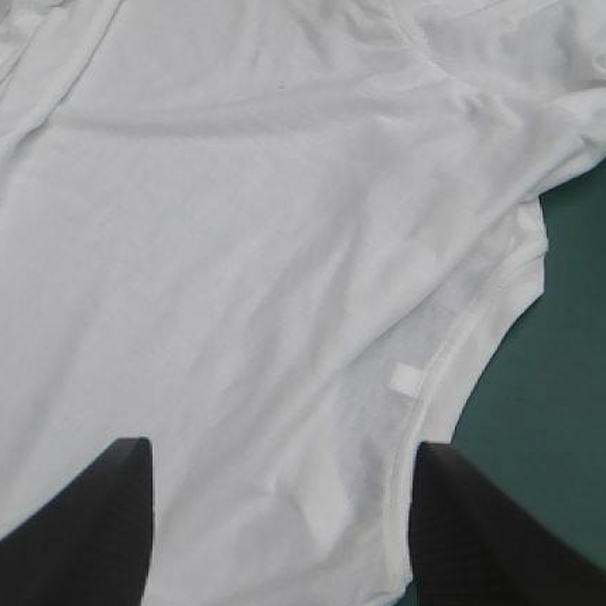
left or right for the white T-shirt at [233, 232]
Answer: left
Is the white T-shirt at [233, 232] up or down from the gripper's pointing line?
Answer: down
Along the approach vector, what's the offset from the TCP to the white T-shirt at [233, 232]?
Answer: ~31.2 centimetres
